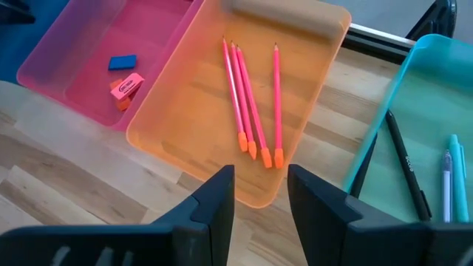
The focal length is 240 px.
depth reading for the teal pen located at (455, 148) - 28 centimetres
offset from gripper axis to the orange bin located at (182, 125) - 9 centimetres to the left / 5 centimetres down
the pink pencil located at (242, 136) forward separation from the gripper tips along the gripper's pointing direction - 20 centimetres
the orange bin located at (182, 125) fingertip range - 26 centimetres
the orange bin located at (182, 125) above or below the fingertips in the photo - above
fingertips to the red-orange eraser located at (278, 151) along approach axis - 18 centimetres
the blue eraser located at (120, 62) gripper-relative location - 20 centimetres to the left / 3 centimetres up / 30 centimetres forward
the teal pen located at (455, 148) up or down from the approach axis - down
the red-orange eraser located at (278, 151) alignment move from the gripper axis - 4 centimetres to the right / 7 centimetres down
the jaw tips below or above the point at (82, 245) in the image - above
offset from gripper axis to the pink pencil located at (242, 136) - 1 centimetre to the left / 6 centimetres down
